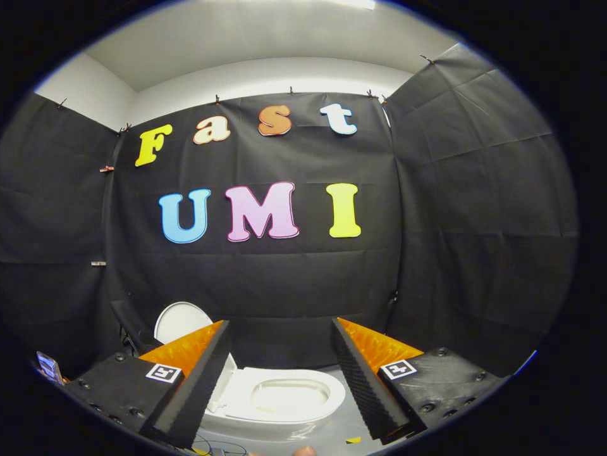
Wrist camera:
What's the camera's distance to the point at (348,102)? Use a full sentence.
The estimated depth of the point at (348,102) from the camera is 41.3 inches.
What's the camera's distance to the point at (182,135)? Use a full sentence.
The estimated depth of the point at (182,135) from the camera is 39.3 inches.
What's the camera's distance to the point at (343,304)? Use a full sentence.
The estimated depth of the point at (343,304) from the camera is 37.2 inches.
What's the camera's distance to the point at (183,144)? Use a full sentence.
The estimated depth of the point at (183,144) from the camera is 38.9 inches.
